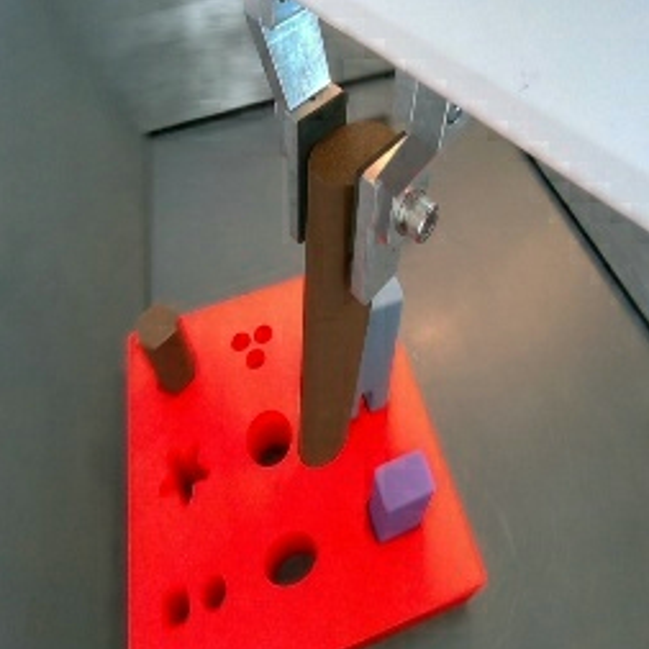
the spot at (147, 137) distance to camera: 57.4 centimeters
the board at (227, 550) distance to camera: 27.3 centimeters
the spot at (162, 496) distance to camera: 29.2 centimeters
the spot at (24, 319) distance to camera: 32.0 centimeters
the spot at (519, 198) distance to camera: 49.6 centimeters
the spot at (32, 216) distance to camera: 36.8 centimeters
